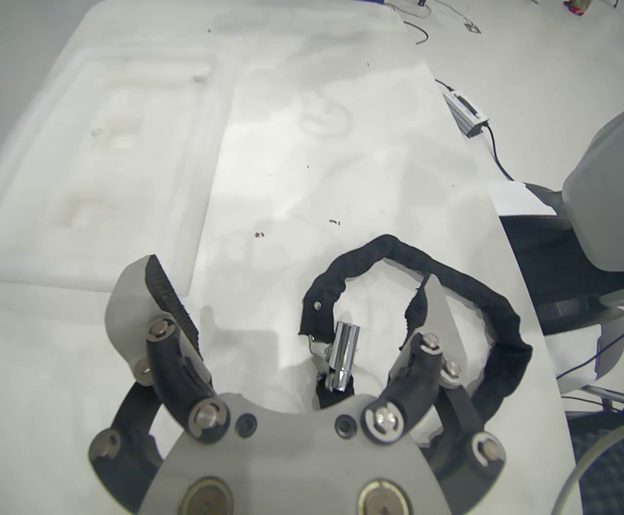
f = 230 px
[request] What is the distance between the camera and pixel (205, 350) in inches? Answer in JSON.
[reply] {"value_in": 7.7}
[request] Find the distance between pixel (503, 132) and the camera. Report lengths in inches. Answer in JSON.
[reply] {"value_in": 49.6}
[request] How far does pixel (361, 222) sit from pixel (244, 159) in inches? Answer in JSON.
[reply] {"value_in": 6.0}
